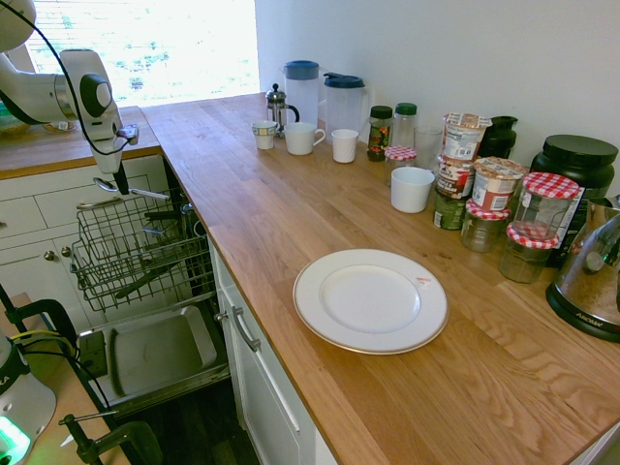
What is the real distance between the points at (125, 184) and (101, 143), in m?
0.159
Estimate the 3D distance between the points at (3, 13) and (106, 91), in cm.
27.3
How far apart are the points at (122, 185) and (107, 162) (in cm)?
13.3
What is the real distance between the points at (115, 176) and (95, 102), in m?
0.238
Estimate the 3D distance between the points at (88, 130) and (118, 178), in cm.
16.0
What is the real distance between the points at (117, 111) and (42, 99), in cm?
17.2
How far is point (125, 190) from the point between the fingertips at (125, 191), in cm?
1.3
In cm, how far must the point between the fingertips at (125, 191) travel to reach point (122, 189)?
1.6
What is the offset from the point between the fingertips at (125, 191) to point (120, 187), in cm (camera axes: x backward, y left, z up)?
2.1, 0.2, 0.8
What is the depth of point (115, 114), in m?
0.875
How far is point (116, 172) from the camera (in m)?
0.947
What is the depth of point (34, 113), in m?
0.742
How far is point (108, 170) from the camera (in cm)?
86.0
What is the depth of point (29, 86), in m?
0.722
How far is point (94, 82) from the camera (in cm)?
75.6
